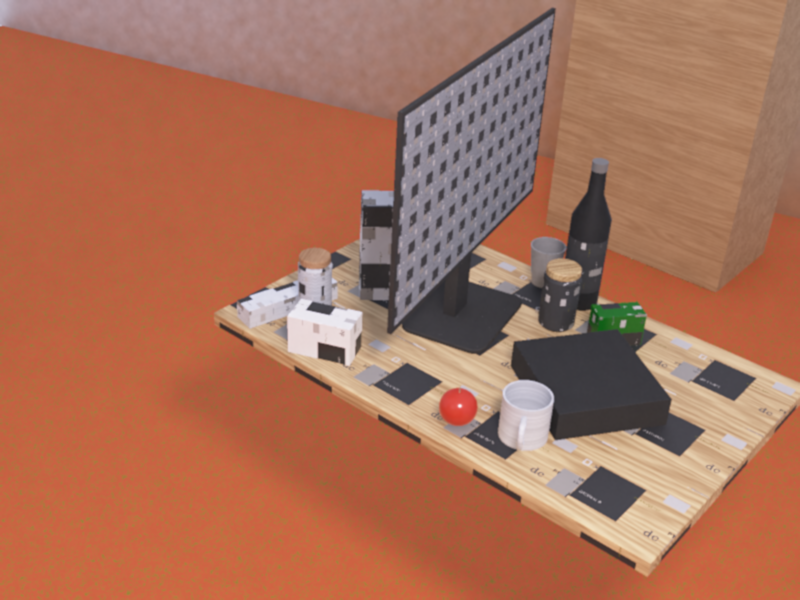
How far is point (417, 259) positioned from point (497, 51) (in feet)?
1.248

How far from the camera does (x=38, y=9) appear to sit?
230.79 inches

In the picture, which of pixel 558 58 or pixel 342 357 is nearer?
pixel 342 357

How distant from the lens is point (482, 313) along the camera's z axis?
199.3 cm

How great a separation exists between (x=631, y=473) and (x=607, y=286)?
7.523 ft

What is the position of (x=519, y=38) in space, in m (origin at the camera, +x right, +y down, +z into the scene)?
(0.209, -0.458, 1.828)

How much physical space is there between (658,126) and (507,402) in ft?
7.787

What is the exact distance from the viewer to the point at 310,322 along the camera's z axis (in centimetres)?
182.4

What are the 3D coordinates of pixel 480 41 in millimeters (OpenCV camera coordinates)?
(364, -1168, 4716)

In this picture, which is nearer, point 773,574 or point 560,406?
point 560,406

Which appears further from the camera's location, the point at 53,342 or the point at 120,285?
the point at 120,285

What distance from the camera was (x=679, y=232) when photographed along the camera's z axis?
3866mm

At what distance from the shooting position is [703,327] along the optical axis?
12.024 feet

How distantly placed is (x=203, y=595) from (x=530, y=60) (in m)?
1.502

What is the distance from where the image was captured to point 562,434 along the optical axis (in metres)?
1.694

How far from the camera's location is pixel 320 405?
3.193 meters

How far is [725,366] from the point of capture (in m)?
1.898
